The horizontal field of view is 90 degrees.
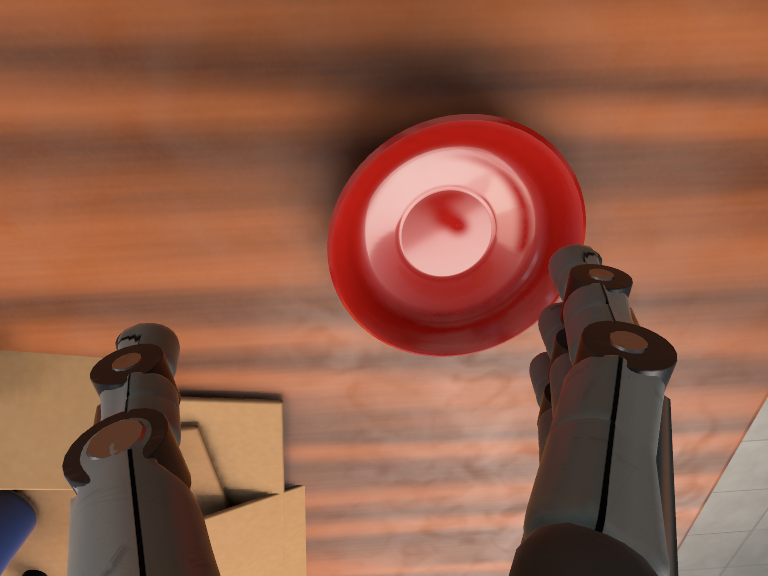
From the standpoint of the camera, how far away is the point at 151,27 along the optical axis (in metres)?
0.147

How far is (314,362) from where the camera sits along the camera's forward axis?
8.92 inches

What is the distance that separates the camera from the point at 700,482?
0.300 meters

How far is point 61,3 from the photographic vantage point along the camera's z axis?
143mm

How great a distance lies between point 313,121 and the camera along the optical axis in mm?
165

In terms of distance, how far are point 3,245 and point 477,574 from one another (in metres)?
0.419

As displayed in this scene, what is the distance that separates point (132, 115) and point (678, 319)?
29.7 cm

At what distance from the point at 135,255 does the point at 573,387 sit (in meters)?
0.202

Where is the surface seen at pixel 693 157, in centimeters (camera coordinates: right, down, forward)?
(14.5, -6.1, 18.1)

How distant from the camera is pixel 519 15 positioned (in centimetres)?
15.1

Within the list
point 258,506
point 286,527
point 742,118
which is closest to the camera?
point 742,118

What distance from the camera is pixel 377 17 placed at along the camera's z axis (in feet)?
0.490

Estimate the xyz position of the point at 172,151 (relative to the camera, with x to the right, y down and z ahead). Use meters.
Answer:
(-0.092, -0.060, 0.168)

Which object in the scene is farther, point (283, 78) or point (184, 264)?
point (184, 264)

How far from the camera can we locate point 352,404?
24.4 centimetres

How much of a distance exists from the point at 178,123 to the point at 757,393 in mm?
375

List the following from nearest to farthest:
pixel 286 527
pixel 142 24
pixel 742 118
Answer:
pixel 142 24, pixel 742 118, pixel 286 527

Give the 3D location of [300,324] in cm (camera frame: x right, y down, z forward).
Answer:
(-4.6, 2.0, 21.4)

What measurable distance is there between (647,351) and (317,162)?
0.483 feet

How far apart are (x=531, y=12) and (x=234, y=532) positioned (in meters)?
0.342

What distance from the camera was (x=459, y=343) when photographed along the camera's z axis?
0.192 meters

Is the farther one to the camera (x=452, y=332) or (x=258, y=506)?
(x=258, y=506)

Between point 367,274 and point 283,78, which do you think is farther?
point 367,274
